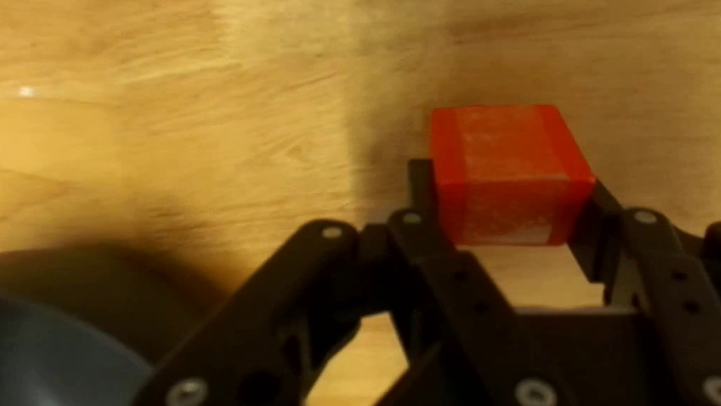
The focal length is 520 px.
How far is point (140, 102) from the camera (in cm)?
20.6
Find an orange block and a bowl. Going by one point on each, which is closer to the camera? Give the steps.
Orange block: pixel (511, 143), depth ~ 14.8 cm
Bowl: pixel (35, 352), depth ~ 24.5 cm
Compare the depths: 14.8 < 24.5
Closer: orange block
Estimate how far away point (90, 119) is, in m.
0.211
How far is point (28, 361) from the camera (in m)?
0.246
